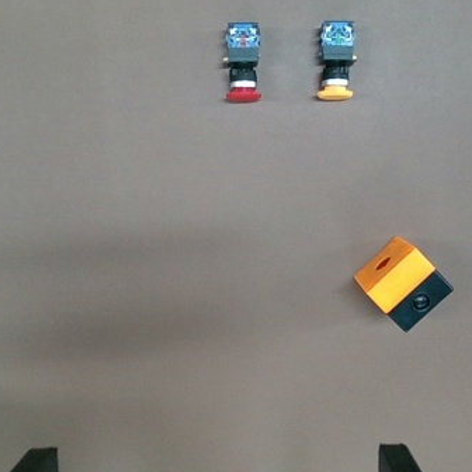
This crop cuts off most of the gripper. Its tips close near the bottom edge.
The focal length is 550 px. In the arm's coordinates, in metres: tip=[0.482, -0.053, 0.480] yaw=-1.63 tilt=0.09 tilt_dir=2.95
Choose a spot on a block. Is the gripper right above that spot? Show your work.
Block: pixel (399, 280)
Where the gripper would land: (245, 225)
Gap right in the picture ≈ 0.164 m
Gap up in the picture ≈ -0.049 m
Picture right, in the arm's axes = (cos(yaw), sin(yaw)) = (cos(-1.63), sin(-1.63)) = (-0.059, -0.998)
Picture up, in the arm's axes = (-sin(yaw), cos(yaw)) = (0.998, -0.059)
Move = gap right × picture right + gap up × picture up = 0.164 × (-0.059, -0.998) + (-0.049) × (0.998, -0.059) = (-0.059, -0.161) m
Goal = tip + move = (0.482, -0.053) + (-0.059, -0.161) = (0.423, -0.214) m
Length of the move = √((-0.059)² + (-0.161)²) = 0.171 m
Lined up (within 0.02 m)? 0.171 ≥ 0.02, so no
